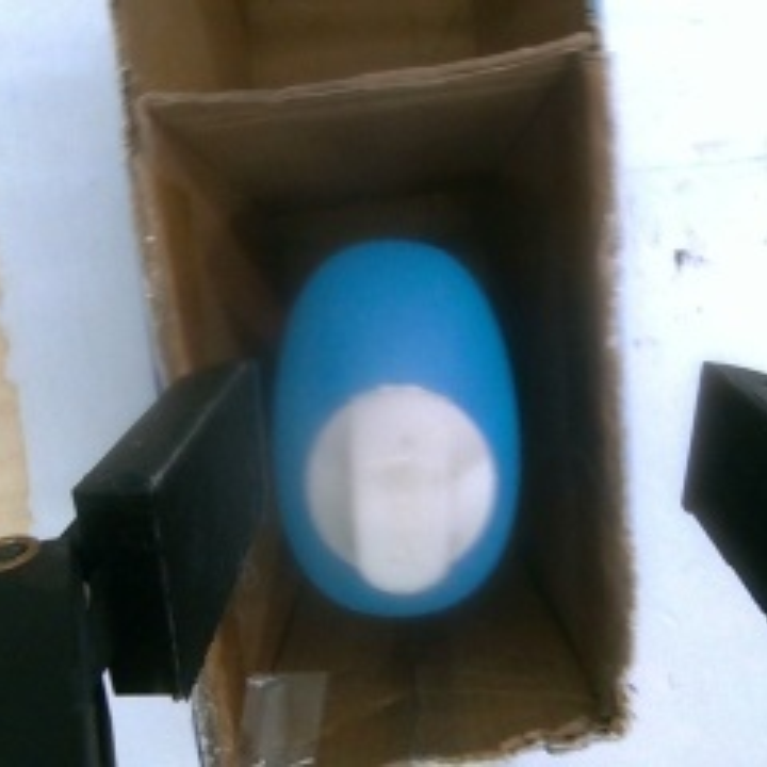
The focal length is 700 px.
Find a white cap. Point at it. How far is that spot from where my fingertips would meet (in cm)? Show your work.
Where the fingertips would meet: pixel (468, 430), depth: about 11.4 cm
White cap: pixel (401, 471), depth: about 12.7 cm
Ahead = object depth - fingertip depth = 12.7 - 11.4 = 1.3 cm
Right of the fingertips: about -1.1 cm
Down from the fingertips: about 0.8 cm
Distance = sqrt(ahead^2 + right^2 + down^2) = sqrt(1.3^2 + (-1.1)^2 + 0.8^2) = 1.9 cm
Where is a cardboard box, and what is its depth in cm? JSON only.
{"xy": [346, 119], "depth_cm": 16.3}
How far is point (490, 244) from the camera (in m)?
0.28
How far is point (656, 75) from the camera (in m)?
0.30
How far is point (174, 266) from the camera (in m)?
0.15
